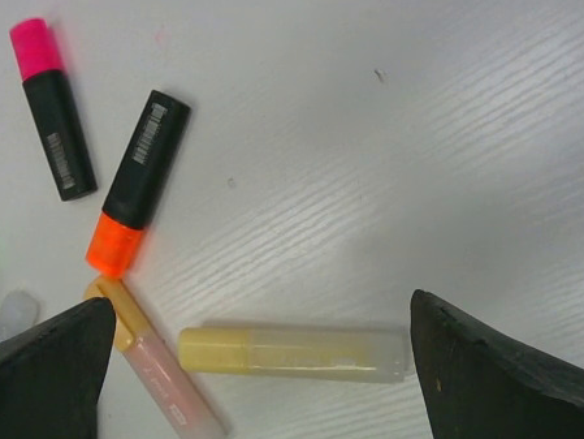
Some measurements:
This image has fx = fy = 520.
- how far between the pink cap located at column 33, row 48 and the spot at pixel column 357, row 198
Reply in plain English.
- The Euclidean distance from the pink cap located at column 33, row 48 to the spot at pixel column 357, row 198 measures 20.6 cm.
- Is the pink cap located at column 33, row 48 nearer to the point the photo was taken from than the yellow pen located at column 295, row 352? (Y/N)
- N
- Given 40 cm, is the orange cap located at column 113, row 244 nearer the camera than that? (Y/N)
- Y
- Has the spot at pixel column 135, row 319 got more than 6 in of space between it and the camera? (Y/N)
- Y
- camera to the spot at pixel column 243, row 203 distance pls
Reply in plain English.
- The spot at pixel column 243, row 203 is at a depth of 26.9 cm.
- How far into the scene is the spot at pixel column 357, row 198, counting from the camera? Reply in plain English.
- From the viewpoint of this photo, the spot at pixel column 357, row 198 is 24.8 cm away.
